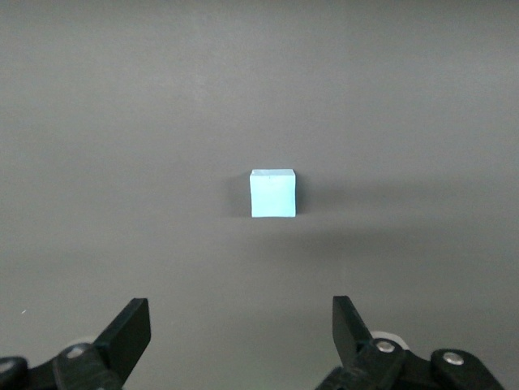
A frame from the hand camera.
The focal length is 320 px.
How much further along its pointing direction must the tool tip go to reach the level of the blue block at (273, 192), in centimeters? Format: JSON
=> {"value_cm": 26.9}
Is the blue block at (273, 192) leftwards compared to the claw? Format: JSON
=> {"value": false}
